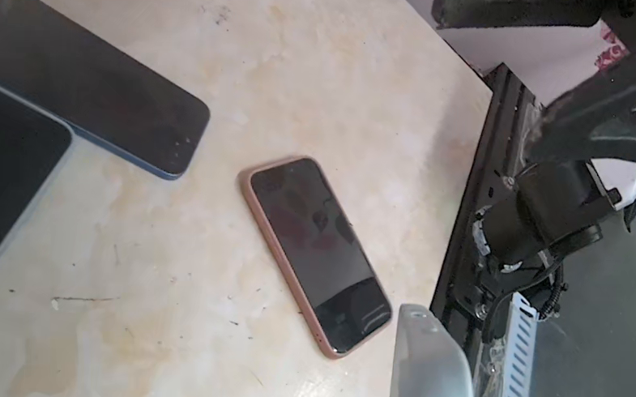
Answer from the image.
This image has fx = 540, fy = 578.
The point at (443, 94) — depth? I need it in inches. No need to be exact.
26 inches
Do you think the point at (480, 347) or the light blue phone case @ (432, 388) is closer to the camera?
the light blue phone case @ (432, 388)
How far back from the point at (548, 198) is the point at (565, 339) along the optical axis? I need it in inches. No need to be exact.
4 inches
Are the camera and the point at (271, 56) less than 30 inches apart?
yes
